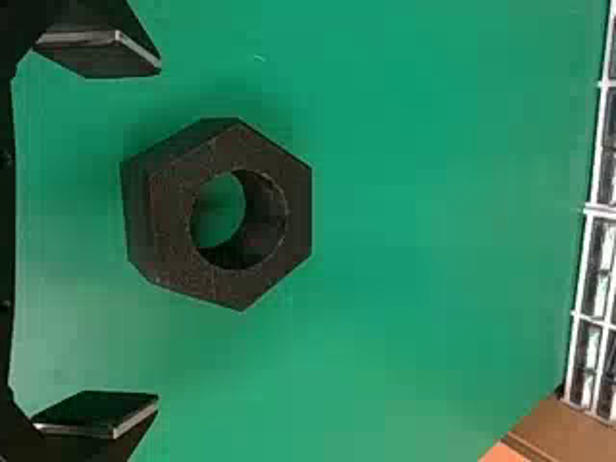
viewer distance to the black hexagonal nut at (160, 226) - 18cm.
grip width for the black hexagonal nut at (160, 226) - 9cm.
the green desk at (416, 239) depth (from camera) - 37cm.
